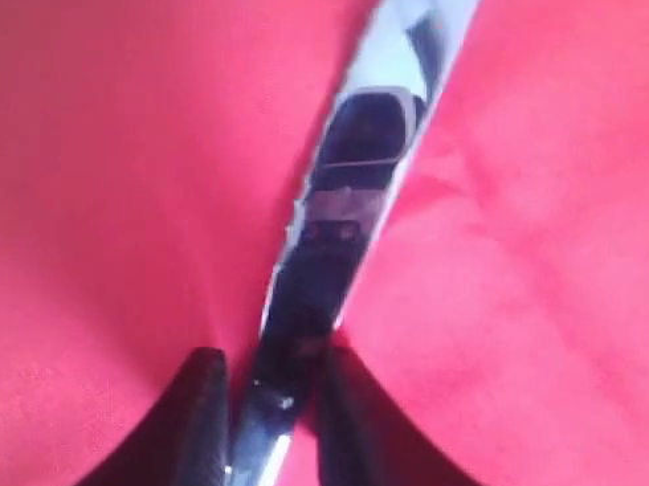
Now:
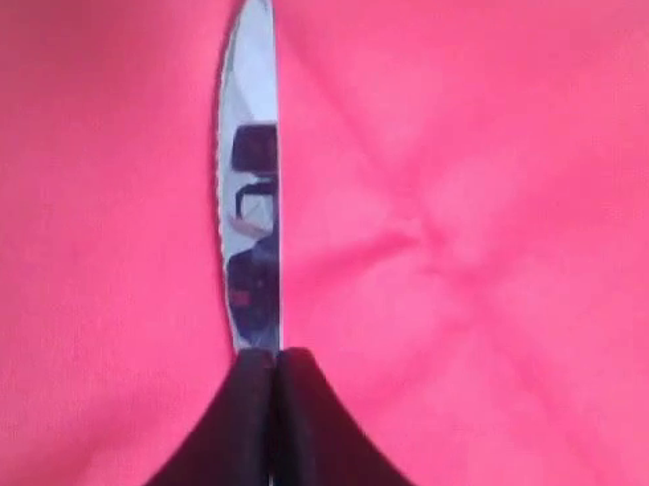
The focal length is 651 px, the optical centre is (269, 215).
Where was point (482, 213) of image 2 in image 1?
[552, 149]
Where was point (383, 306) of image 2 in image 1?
[409, 283]
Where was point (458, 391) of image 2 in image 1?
[516, 399]
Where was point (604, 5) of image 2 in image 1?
out of view
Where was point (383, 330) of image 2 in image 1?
[410, 316]
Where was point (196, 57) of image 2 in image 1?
out of view
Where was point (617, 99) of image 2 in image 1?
out of view
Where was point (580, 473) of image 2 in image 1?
out of view
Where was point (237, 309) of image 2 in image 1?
moved
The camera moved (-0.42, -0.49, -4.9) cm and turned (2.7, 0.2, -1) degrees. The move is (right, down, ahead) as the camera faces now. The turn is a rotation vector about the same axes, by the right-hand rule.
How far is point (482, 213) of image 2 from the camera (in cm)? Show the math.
Match in image 1: (552, 149)
Lens distortion: small
Without the rotation = (552, 149) rotated by (-2.7, -0.2, 1) degrees = (549, 185)
Disparity in x = 549 - 482 = 67 px
Pixels from centre = 549 - 269 = 280 px
Depth = (focal length * move right - pixels from centre * move ahead) / disparity = (651 * (-0.42) - 280 * (-4.9)) / 67 = (-273.42 - (-1372)) / 67 = 1098.58 / 67 = 16.4 cm
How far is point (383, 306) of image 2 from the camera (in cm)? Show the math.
Match in image 1: (409, 283)
Lens distortion: small
Without the rotation = (409, 283) rotated by (-2.7, -0.2, 1) degrees = (406, 317)
Disparity in x = 406 - 383 = 23 px
Pixels from centre = 406 - 269 = 137 px
Depth = (focal length * move right - pixels from centre * move ahead) / disparity = (651 * (-0.42) - 137 * (-4.9)) / 23 = (-273.42 - (-671.3)) / 23 = 397.88 / 23 = 17.3 cm
